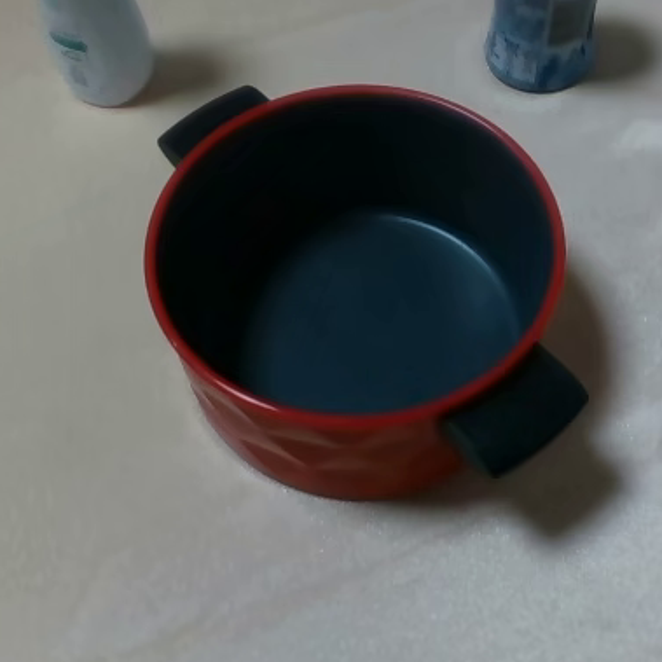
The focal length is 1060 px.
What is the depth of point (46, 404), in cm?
41.2
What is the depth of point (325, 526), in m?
0.382
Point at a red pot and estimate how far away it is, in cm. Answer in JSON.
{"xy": [355, 264], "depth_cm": 43.8}
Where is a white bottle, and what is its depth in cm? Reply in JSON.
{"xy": [98, 41], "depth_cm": 45.8}
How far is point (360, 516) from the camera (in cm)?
38.3
